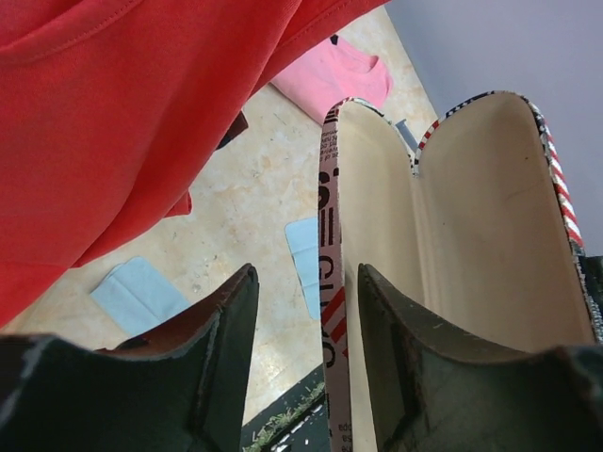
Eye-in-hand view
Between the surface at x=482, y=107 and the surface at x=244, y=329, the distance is 13 cm.
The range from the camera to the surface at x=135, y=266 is 40 cm.
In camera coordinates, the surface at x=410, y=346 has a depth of 7 cm.
